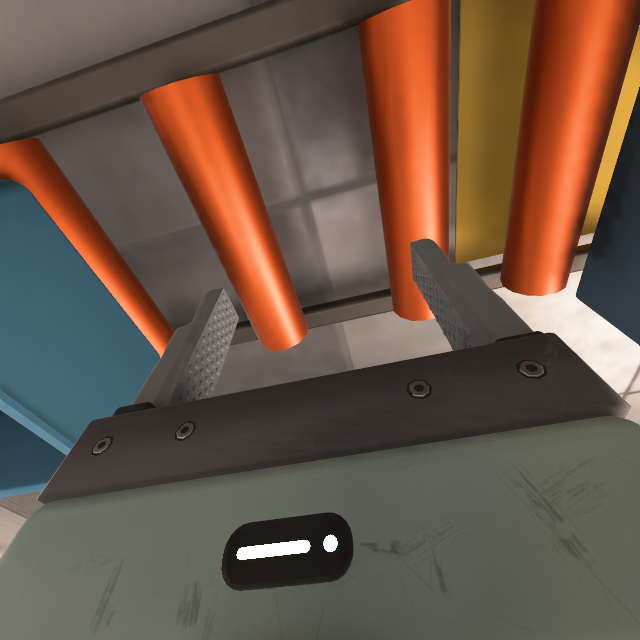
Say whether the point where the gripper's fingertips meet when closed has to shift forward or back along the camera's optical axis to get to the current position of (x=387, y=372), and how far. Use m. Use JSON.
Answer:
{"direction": "back", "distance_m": 0.088}

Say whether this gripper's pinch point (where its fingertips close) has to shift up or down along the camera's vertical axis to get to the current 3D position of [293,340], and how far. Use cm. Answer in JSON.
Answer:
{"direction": "down", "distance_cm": 4.2}

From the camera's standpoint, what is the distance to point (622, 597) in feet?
0.103

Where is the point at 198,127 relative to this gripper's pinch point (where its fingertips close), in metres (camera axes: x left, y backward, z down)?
(0.084, -0.058, -0.116)

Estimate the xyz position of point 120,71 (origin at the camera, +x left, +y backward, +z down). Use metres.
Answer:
(0.162, -0.242, -0.201)

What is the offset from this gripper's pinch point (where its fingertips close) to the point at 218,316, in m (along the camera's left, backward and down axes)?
(0.046, 0.012, 0.017)

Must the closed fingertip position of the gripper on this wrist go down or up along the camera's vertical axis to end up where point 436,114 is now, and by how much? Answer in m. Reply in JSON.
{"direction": "up", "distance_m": 0.125}

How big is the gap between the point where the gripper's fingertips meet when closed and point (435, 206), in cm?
15.4

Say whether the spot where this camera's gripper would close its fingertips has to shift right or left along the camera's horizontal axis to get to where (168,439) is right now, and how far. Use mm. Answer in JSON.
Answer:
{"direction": "left", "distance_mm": 32}

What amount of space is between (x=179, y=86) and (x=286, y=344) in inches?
9.09

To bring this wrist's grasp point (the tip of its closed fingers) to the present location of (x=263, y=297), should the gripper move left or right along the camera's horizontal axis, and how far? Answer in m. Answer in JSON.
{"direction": "left", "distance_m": 0.054}

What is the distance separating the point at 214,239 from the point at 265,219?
4.8 cm

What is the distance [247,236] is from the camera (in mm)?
258

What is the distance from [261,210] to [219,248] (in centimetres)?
5.0

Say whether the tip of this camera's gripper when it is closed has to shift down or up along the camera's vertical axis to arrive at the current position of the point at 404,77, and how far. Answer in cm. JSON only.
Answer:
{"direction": "up", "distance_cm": 14.0}

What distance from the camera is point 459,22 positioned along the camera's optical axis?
261 mm

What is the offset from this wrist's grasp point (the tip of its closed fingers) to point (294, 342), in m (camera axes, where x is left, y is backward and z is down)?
(0.027, -0.182, 0.044)

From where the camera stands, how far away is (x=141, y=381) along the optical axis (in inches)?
11.57

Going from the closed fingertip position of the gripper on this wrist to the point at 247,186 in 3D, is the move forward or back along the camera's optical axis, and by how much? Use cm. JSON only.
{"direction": "forward", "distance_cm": 9.3}

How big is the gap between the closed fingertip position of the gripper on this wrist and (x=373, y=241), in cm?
25.4
